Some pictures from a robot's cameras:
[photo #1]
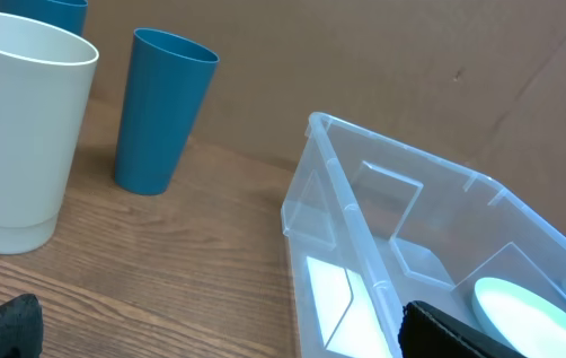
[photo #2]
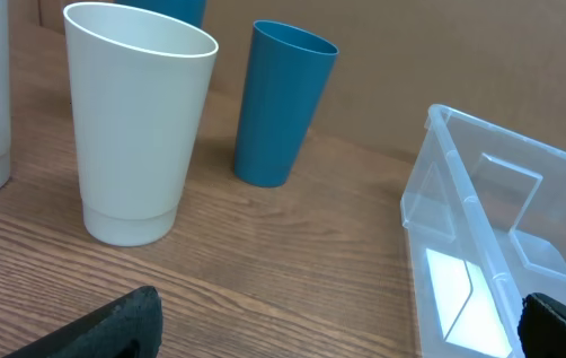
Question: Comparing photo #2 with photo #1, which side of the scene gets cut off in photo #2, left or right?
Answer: right

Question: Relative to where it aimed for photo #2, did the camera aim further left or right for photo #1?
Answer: right

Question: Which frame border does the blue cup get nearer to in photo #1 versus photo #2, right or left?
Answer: left

